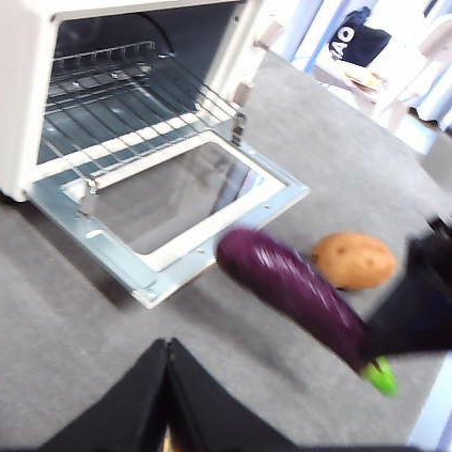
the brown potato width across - 0.060 metres.
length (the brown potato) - 0.087 metres.
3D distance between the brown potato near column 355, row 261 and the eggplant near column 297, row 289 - 0.187 metres.
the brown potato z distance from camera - 0.503 metres.
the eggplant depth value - 0.348 metres.
